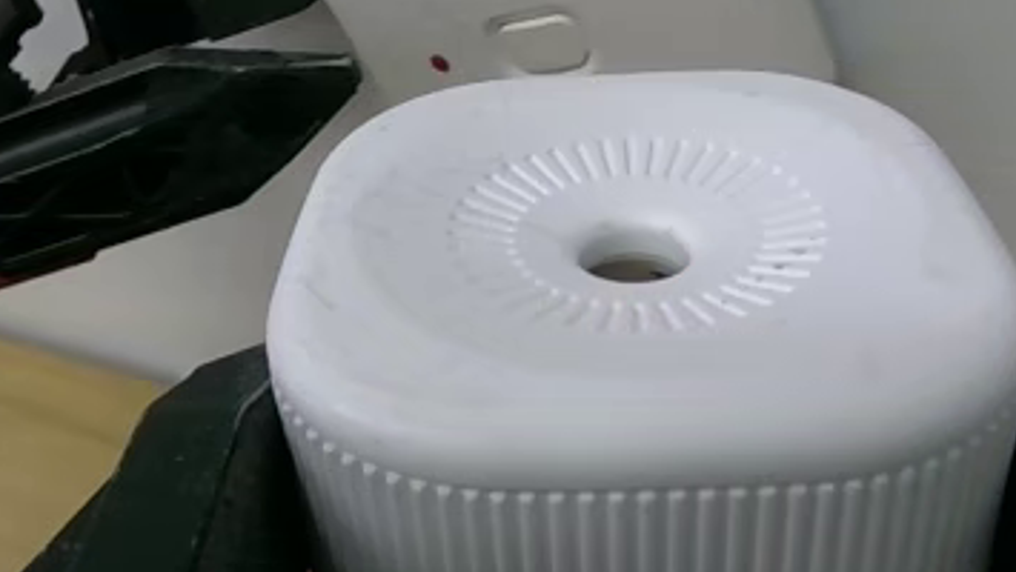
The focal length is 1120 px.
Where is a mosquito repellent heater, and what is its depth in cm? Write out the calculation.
Location: (651, 341)
Edge pixels: (304, 500), (1000, 500)
Apparent size = 1000 - 304 = 696 px
True size ~ 4.9 cm
Depth = focal length * true size / apparent size = 1120 * 4.9 / 696 = 7.9 cm
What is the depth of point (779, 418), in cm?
6.9
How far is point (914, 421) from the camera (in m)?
0.070
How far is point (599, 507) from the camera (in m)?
0.069
